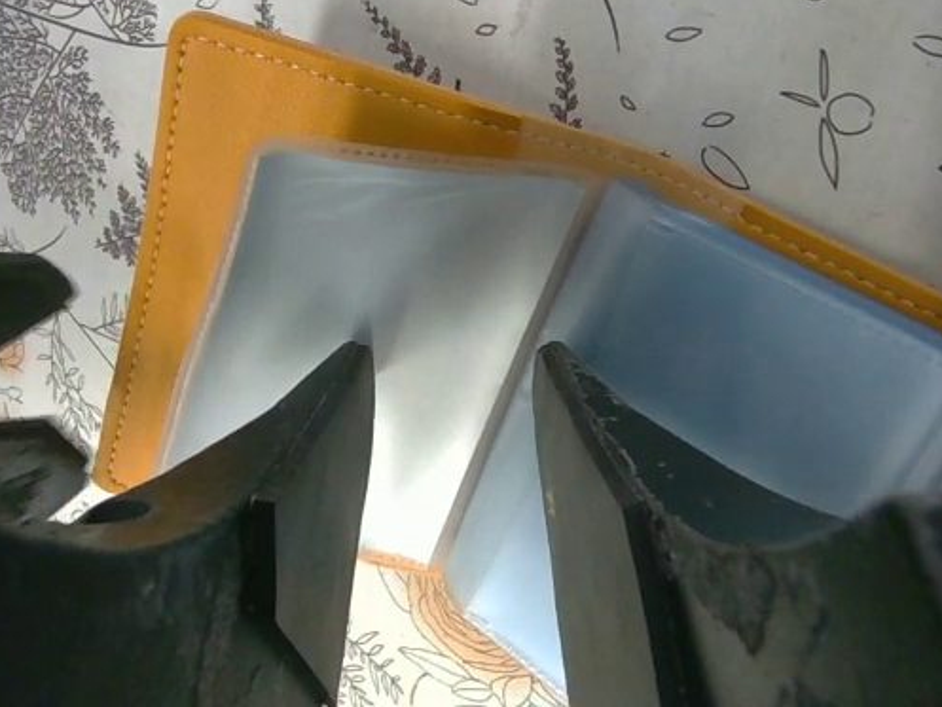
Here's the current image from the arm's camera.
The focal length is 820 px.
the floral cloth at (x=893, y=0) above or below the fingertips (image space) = above
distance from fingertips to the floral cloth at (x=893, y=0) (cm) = 9
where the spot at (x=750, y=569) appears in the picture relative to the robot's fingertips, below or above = below
